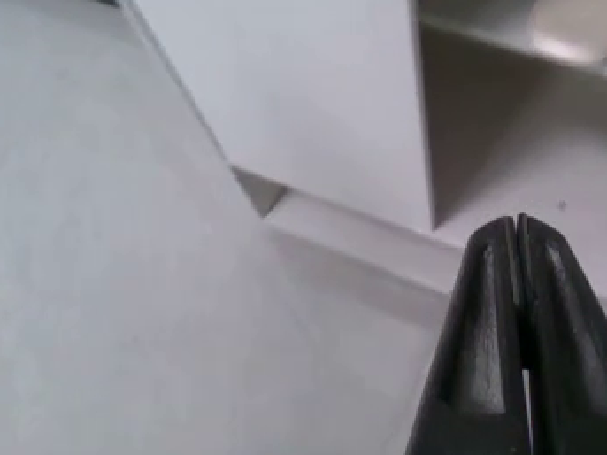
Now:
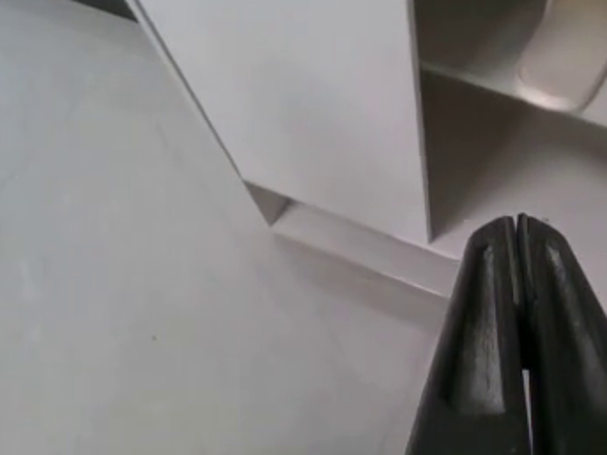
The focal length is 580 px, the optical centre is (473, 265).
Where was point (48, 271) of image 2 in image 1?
[24, 270]
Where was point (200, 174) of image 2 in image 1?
[189, 165]
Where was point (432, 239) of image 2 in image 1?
[436, 227]
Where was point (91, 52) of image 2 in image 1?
[76, 41]
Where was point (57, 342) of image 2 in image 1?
[31, 345]
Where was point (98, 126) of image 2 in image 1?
[82, 117]
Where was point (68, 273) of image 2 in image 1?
[45, 271]
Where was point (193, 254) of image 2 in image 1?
[180, 249]
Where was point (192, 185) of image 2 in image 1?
[180, 176]
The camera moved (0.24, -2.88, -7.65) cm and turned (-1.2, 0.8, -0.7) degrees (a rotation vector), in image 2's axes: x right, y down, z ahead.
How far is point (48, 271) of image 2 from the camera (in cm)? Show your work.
Same point in image 1: (24, 270)
Lens distortion: small
Without the rotation = (24, 270) rotated by (1.2, -0.8, 0.7) degrees = (11, 252)
Parallax in x = 11 - 48 = -37 px
Pixels from centre = 11 - 473 = -462 px
Depth = (focal length * move right - pixels from centre * move ahead) / parallax = (580 * 0.24 - (-462) * (-7.65)) / (-37) = (139.2 - 3534.3) / (-37) = -3395.1 / (-37) = 91.8 cm
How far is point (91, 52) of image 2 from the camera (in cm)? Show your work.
Same point in image 1: (76, 41)
Lens distortion: small
Without the rotation = (76, 41) rotated by (1.2, -0.8, 0.7) degrees = (63, 20)
Parallax in y = 20 - 52 = -32 px
Pixels from centre = 20 - 265 = -245 px
Depth = (focal length * move down - pixels from centre * move ahead) / parallax = (580 * (-2.88) - (-245) * (-7.65)) / (-32) = (-1670.4 - 1874.25) / (-32) = -3544.65 / (-32) = 110.8 cm
